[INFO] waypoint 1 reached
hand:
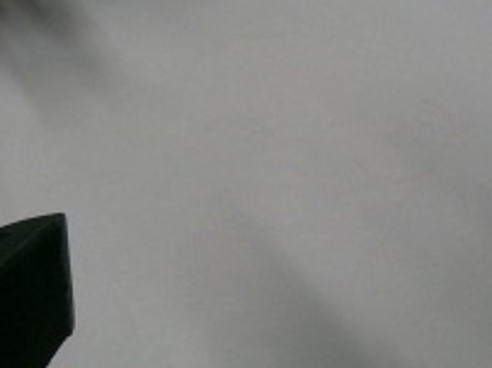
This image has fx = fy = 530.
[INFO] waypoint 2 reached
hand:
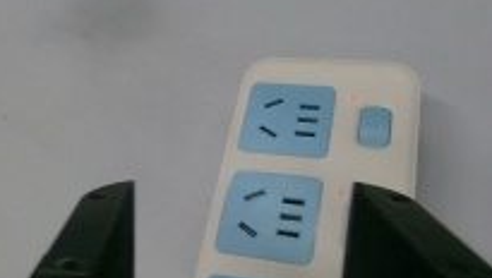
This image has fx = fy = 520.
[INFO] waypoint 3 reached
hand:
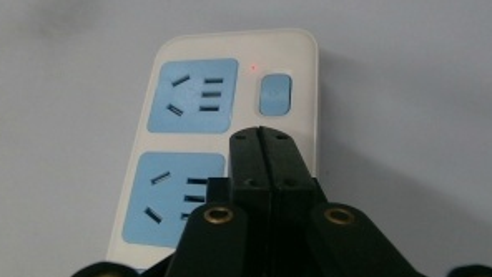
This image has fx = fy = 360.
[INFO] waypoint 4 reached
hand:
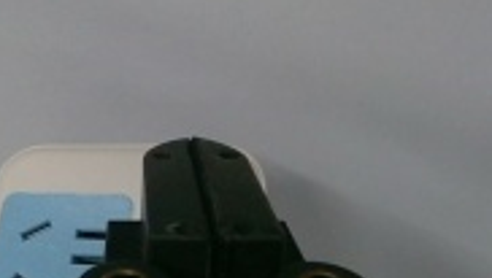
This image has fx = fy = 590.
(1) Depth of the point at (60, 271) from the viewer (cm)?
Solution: 13.0
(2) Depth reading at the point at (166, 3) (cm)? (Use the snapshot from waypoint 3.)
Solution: 20.8
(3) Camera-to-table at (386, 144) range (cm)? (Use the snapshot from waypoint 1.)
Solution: 19.8
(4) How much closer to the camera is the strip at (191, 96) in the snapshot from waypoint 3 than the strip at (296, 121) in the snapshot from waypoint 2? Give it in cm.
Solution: 6.6
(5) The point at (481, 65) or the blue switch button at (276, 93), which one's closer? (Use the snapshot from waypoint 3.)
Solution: blue switch button at (276, 93)
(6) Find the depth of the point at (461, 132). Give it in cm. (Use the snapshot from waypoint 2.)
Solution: 23.0
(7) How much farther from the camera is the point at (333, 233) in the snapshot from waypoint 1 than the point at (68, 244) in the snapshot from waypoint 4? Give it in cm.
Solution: 5.1
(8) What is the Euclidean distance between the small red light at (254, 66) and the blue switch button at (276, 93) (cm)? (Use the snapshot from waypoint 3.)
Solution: 1.5
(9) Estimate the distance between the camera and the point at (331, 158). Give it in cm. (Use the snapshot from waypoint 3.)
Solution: 15.3
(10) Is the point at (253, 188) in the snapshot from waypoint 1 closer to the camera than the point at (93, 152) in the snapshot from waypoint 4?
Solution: nope
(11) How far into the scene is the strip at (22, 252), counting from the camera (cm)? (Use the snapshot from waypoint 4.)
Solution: 13.3
